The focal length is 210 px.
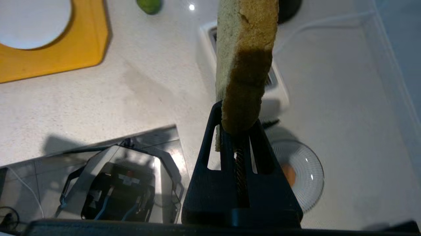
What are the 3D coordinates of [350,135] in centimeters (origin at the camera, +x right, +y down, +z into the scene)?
(37.9, 4.5, 57.0)

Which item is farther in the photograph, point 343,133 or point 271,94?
point 343,133

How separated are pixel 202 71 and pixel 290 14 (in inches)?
12.00

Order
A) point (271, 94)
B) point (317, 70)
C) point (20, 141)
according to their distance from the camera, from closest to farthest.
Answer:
point (271, 94) → point (20, 141) → point (317, 70)

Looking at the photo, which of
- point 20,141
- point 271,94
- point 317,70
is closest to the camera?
point 271,94

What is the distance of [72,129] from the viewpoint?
51.0 cm

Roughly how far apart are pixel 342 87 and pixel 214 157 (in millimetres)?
411

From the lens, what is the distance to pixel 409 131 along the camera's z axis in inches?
22.37

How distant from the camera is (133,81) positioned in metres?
0.54

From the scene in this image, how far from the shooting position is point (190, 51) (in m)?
0.56

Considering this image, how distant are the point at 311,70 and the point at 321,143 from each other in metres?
0.20

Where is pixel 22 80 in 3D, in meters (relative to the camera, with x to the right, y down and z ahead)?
(-0.467, -0.094, 0.518)

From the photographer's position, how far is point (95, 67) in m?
0.54

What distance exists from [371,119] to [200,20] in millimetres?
543

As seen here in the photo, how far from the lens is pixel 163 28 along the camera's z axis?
22.32 inches

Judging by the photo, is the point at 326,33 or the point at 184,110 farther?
the point at 326,33

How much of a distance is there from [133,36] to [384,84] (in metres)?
0.71

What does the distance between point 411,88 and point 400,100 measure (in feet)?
0.12

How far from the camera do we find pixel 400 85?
0.57 meters

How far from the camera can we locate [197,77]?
0.56 m

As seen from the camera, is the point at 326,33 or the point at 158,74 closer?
the point at 158,74

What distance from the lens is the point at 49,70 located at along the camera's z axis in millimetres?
523

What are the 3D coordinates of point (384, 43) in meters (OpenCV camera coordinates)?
(0.487, -0.212, 0.586)
